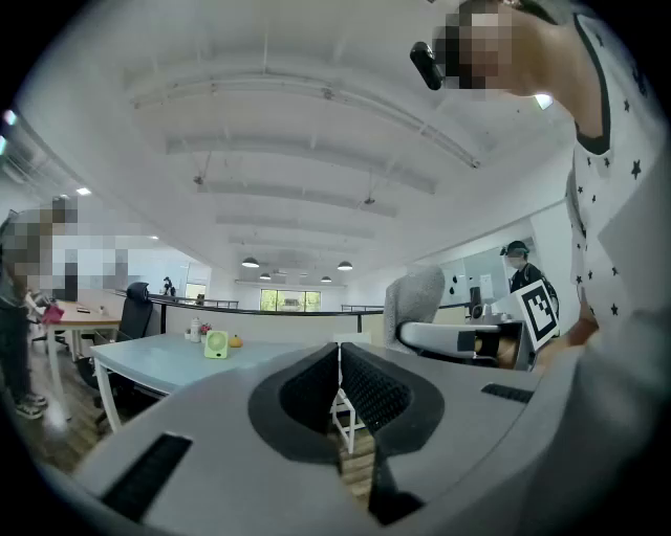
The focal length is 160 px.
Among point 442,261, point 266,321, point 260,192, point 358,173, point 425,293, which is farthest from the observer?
point 442,261

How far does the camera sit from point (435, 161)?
2.34m

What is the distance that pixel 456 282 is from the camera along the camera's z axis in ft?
13.43

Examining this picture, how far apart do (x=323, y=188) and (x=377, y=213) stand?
1627 mm

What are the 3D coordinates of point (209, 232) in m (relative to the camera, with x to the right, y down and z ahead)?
(-3.793, -0.997, 3.970)

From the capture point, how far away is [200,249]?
3.66 meters

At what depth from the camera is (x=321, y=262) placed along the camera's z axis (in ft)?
22.90

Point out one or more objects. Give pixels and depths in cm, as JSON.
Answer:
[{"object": "fan", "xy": [215, 345], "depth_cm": 72.5}]

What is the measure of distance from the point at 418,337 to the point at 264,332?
132.0 centimetres

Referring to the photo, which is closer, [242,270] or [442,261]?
[442,261]

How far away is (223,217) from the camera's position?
4236 mm

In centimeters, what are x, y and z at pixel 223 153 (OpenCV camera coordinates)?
(-204.8, -207.3, 217.7)

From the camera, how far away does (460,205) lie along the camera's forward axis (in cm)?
285.7

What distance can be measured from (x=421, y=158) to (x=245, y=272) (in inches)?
284.66

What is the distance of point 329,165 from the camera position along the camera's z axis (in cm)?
280.2

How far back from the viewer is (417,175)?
2786 millimetres

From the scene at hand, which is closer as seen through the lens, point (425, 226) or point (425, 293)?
point (425, 293)

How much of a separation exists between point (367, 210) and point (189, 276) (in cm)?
645.8
